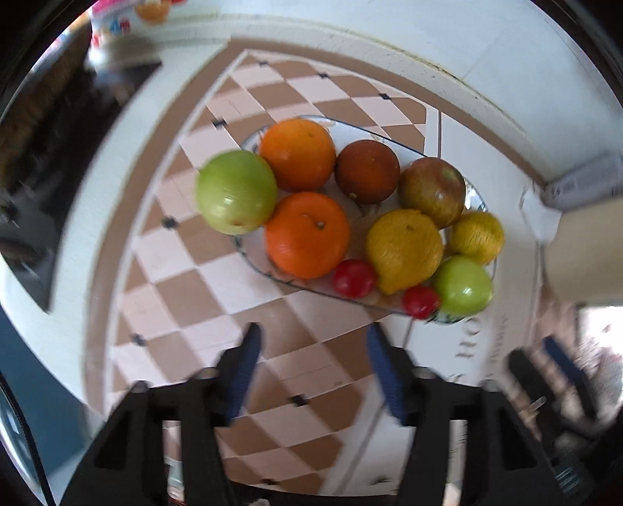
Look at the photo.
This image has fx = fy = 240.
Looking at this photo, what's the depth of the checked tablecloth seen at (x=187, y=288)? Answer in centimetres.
19.2 centimetres
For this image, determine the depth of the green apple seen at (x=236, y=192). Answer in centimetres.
12.9 centimetres
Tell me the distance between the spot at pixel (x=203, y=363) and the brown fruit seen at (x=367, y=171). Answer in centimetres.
21.2 centimetres
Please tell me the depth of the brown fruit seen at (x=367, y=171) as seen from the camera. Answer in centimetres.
16.3 centimetres
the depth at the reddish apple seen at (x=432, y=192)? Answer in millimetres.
164 millimetres
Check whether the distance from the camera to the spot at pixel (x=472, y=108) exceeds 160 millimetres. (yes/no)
yes
